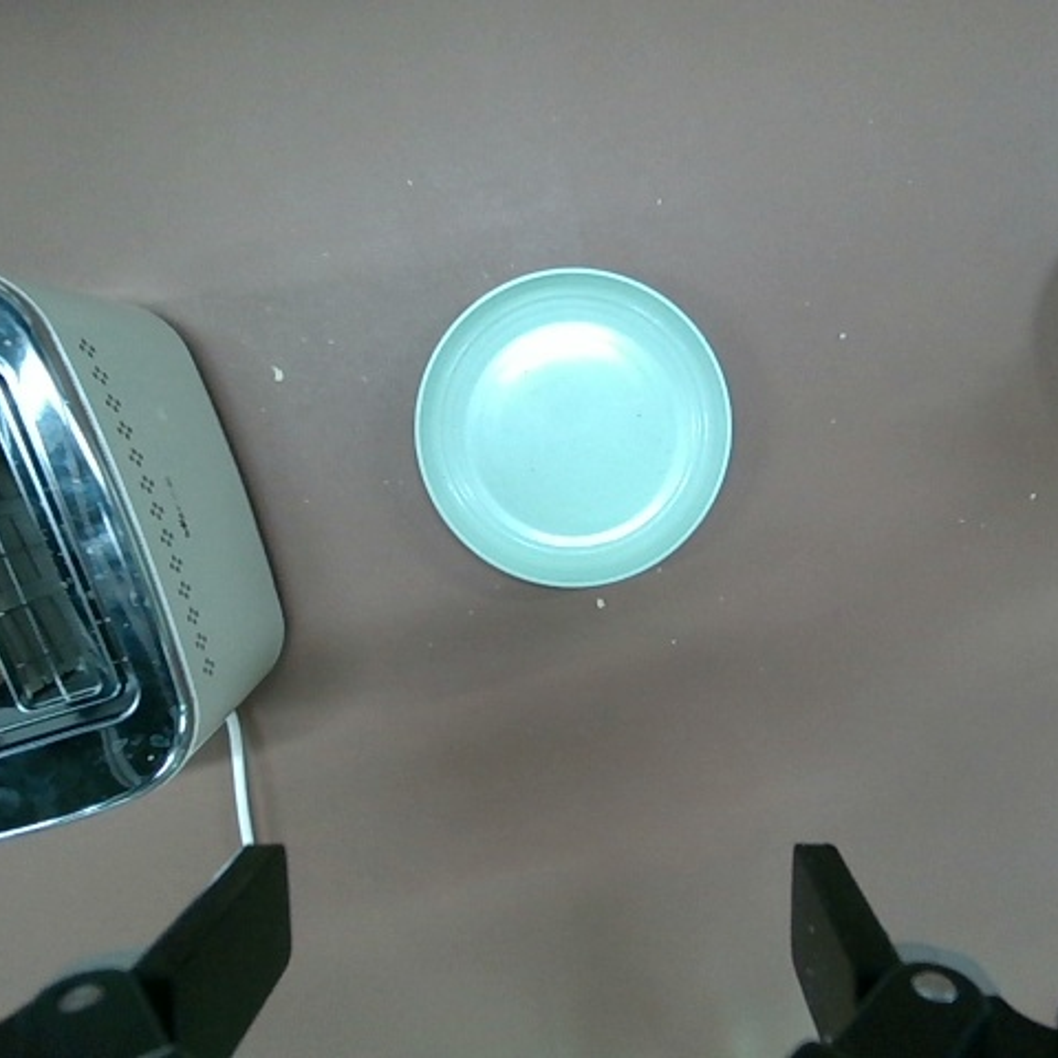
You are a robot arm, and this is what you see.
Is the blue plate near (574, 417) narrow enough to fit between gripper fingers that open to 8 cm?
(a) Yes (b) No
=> b
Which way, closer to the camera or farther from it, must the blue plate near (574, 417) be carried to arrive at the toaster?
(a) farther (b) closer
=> b
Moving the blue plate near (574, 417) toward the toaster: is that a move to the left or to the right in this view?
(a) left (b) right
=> a
